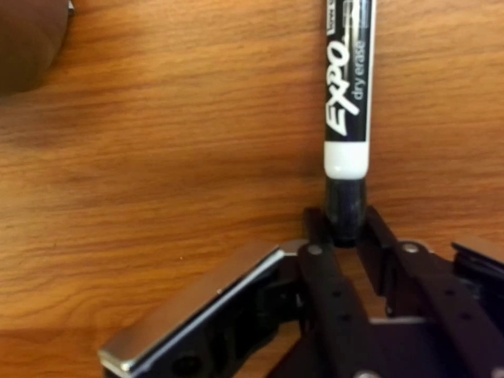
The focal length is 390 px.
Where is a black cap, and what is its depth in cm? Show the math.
Location: (344, 190)
Edges: (344, 246), (346, 180)
Size in the image = √((346 − 344)² + (246 − 180)²) = 66 px
Actual size ≈ 2.7 cm
Depth = focal length × actual size / size in the image = 390 × 2.7 / 66 = 16.0 cm
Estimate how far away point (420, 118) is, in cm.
16.5
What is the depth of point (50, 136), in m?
0.180
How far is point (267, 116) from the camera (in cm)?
17.0
